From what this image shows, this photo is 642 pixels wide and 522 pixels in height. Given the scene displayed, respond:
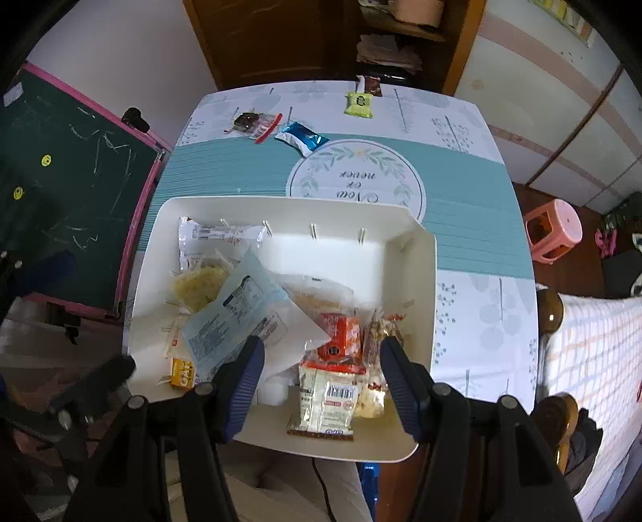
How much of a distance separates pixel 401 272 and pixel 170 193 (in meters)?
0.391

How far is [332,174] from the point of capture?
339mm

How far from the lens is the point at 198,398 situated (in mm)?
71

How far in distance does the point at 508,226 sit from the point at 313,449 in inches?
16.13

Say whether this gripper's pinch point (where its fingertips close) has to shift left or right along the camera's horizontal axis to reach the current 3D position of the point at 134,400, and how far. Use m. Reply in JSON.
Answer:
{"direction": "left", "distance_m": 0.068}

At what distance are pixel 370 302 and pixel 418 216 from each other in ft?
0.458

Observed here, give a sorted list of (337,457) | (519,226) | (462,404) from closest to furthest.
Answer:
(462,404)
(337,457)
(519,226)

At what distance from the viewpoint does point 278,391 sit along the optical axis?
10.46 inches

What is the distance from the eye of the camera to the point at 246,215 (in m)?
0.277

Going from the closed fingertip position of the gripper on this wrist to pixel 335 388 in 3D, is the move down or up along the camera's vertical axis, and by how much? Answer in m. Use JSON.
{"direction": "down", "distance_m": 0.072}

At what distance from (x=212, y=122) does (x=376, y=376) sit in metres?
0.522

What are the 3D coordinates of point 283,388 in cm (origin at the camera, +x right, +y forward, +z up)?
(-4.4, 26.7, -13.2)

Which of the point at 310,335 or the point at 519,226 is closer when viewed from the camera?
the point at 310,335

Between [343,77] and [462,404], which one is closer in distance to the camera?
[462,404]

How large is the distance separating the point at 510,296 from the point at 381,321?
0.735 ft

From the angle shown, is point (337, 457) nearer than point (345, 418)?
Yes

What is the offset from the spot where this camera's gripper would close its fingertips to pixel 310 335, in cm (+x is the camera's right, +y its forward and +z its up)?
(-1.0, 7.2, -1.2)

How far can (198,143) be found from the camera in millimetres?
379

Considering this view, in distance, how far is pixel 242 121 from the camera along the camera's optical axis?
1.186 feet

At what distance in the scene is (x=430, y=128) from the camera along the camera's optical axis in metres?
0.361

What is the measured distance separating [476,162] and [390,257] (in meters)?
0.263

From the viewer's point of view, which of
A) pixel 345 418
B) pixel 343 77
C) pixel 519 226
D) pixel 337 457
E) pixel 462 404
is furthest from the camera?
pixel 343 77

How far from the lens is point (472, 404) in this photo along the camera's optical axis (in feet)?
0.222

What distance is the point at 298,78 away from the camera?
1.179 m

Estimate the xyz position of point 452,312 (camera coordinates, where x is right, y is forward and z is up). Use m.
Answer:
(0.168, 0.280, -0.046)

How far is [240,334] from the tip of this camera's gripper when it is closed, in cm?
12.3

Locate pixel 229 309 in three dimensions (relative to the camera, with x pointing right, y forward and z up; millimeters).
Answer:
(-92, 232, -33)
